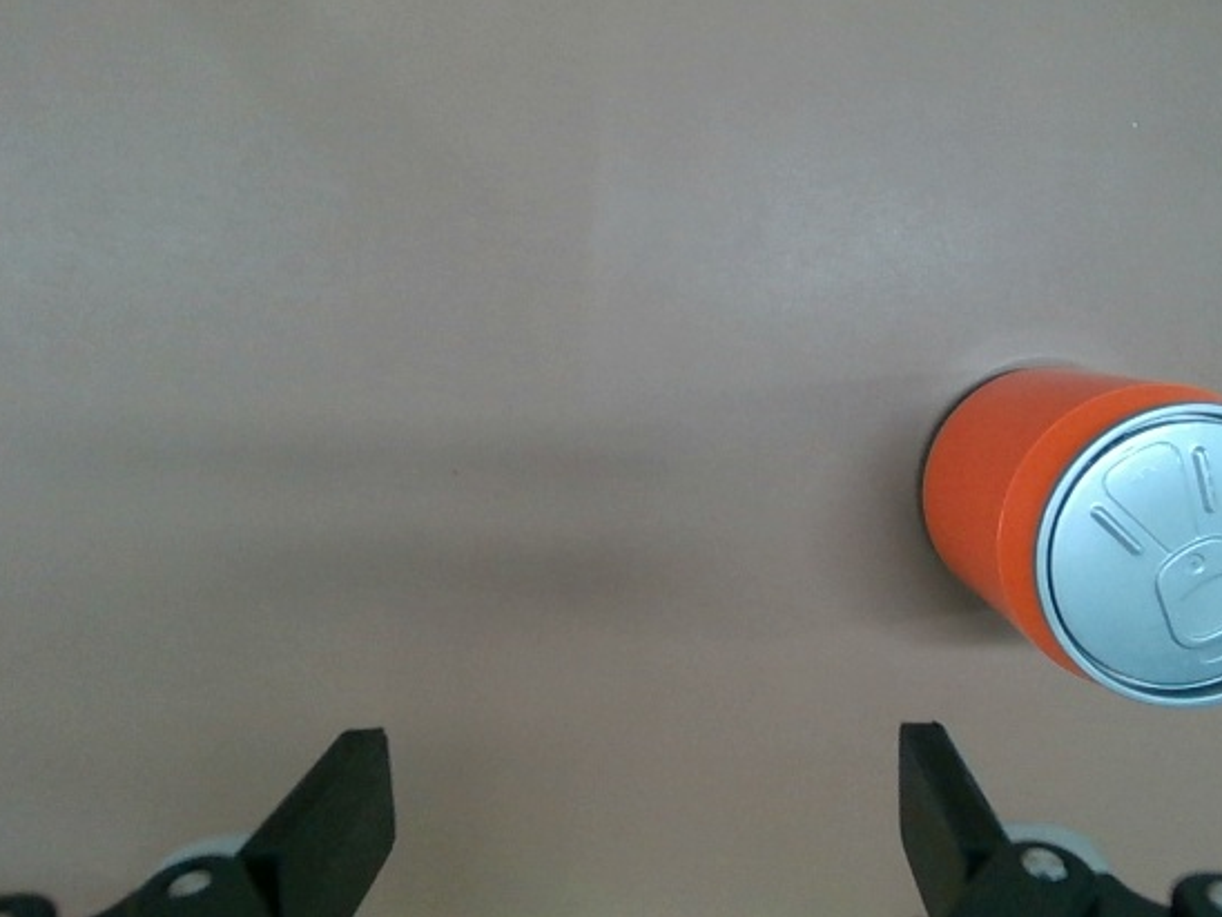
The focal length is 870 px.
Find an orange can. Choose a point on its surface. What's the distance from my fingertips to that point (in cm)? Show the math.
Where the fingertips would meet: at (646, 737), depth ≈ 16.4 cm
Orange can: at (1147, 525), depth ≈ 44.8 cm
Ahead = object depth − fingertip depth = 44.8 − 16.4 = 28.4 cm
Right of the fingertips ≈ 24.2 cm
Down from the fingertips ≈ -0.6 cm
Distance = √(ahead² + right² + down²) = √(28.4² + 24.2² + (-0.6)²) = 37.3 cm
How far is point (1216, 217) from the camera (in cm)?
62.8
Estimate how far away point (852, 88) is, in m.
0.615
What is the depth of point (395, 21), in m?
0.606
